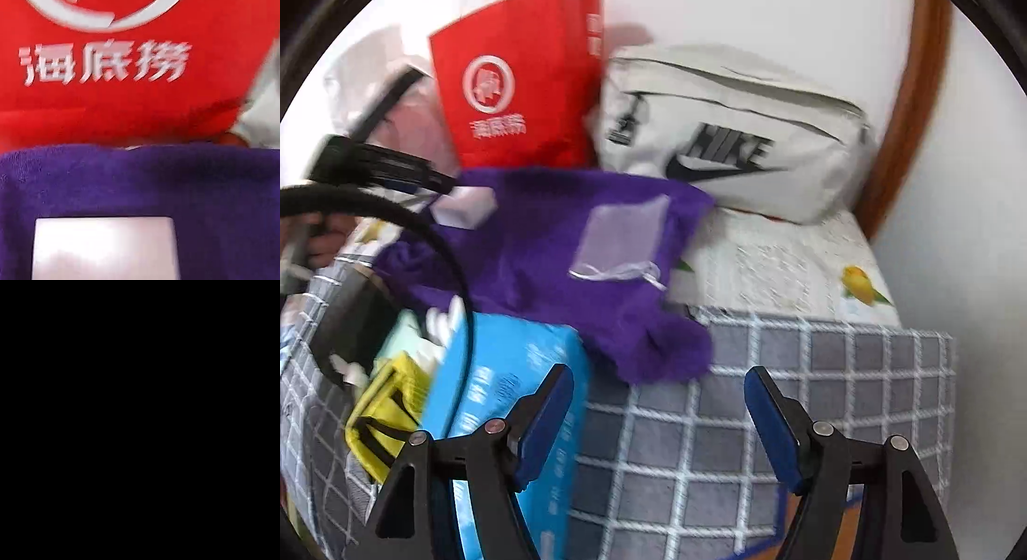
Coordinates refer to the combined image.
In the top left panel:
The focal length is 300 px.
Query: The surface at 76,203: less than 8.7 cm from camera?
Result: No
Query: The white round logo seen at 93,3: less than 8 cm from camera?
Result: No
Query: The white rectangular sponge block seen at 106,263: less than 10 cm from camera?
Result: No
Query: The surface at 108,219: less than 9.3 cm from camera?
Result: No
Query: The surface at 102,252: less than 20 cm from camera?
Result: Yes
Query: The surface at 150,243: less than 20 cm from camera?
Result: Yes
